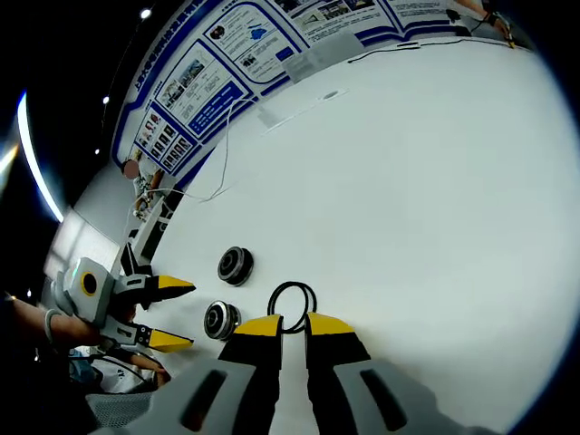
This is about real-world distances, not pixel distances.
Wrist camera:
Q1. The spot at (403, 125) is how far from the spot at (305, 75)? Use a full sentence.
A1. Measured in 3D, the distance from the spot at (305, 75) to the spot at (403, 125) is 89.6cm.

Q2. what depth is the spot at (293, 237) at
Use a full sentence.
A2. From the lens, the spot at (293, 237) is about 19.1cm away.

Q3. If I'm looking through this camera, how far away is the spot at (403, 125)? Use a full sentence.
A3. The spot at (403, 125) is at a depth of 18.4cm.

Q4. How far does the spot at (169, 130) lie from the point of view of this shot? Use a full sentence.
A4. The spot at (169, 130) sits 223.9cm from the camera.

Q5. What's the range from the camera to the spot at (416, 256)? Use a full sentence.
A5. The spot at (416, 256) sits 10.9cm from the camera.

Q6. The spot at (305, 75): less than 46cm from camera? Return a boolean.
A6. false

